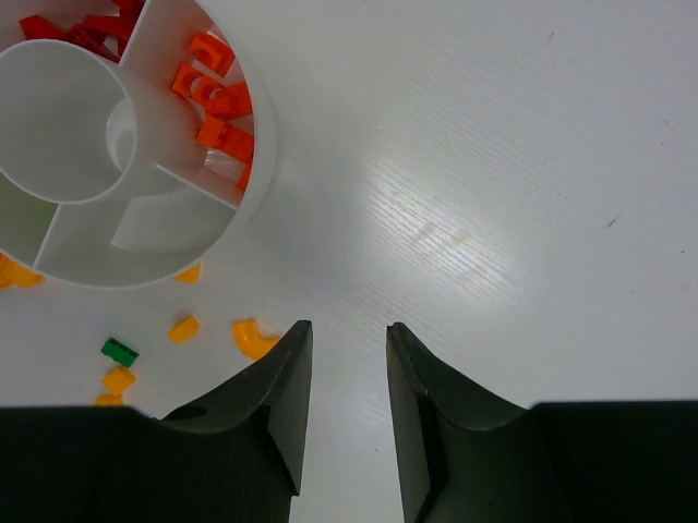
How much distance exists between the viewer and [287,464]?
96mm

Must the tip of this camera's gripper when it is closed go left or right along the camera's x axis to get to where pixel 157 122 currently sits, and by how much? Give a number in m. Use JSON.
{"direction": "left", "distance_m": 0.085}

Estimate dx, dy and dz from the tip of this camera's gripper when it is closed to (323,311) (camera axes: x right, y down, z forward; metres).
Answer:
(-0.021, 0.010, 0.162)

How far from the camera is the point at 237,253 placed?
0.982ft

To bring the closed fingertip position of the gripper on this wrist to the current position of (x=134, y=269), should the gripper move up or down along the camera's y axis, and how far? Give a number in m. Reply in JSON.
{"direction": "up", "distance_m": 0.020}

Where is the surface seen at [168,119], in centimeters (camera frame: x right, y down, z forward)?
(-8.8, -6.9, 19.8)

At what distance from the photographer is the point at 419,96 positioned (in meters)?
0.281

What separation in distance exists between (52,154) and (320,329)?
0.626 feet

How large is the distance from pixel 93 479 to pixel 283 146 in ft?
0.894

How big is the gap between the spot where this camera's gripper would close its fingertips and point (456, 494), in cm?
8.9

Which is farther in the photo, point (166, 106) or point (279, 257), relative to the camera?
point (279, 257)

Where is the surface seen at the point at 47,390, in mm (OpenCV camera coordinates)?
(-231, 92, 316)

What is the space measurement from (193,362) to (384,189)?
0.188m

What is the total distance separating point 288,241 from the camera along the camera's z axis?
29.9 centimetres

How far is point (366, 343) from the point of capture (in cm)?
31.8

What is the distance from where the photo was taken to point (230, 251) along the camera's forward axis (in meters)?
0.299

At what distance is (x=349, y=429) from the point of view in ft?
1.092

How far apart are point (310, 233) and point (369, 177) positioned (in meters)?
0.056

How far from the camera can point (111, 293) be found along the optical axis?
303 millimetres

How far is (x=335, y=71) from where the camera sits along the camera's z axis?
0.905 ft

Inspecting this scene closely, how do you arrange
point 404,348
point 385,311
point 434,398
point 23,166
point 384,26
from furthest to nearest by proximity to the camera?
1. point 385,311
2. point 384,26
3. point 23,166
4. point 404,348
5. point 434,398

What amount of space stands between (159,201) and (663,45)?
1.150 feet

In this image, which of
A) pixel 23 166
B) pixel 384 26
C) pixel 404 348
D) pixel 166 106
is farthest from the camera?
pixel 384 26

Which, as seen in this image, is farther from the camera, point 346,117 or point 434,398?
point 346,117

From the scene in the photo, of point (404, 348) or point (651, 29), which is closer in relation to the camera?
point (404, 348)

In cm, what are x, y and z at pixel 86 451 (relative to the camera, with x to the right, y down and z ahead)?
(-2.0, 1.4, 3.2)

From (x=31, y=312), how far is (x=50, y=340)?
0.024m
